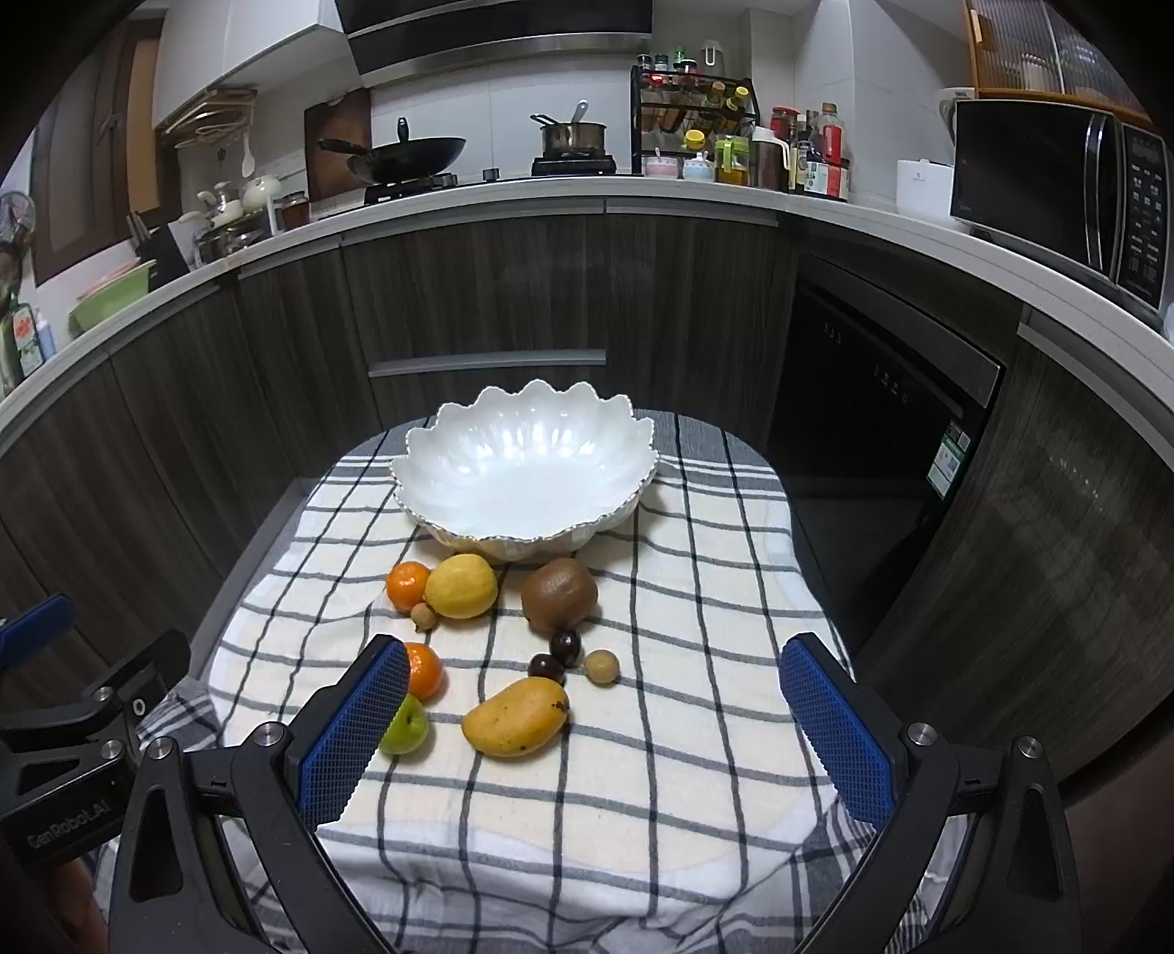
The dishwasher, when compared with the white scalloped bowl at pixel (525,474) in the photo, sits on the right.
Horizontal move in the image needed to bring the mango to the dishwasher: right.
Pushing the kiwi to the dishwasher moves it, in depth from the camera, farther
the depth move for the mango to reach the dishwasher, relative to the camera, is farther
